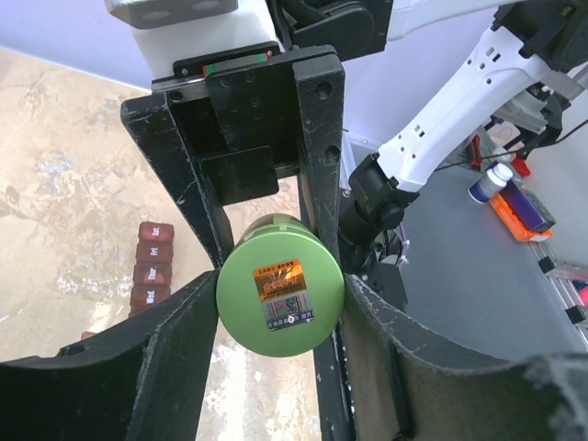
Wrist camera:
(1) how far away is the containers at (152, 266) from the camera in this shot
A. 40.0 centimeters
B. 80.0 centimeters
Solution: A
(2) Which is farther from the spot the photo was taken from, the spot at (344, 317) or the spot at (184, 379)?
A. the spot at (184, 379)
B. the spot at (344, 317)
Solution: B
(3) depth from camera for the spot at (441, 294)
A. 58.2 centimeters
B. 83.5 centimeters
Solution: A
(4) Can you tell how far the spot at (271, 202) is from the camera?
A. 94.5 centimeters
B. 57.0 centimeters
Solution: B
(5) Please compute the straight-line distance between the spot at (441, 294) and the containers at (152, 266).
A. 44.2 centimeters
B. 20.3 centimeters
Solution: A
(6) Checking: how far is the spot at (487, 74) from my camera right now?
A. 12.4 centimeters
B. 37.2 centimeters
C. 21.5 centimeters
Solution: B
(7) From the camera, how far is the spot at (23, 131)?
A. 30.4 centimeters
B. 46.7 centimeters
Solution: B
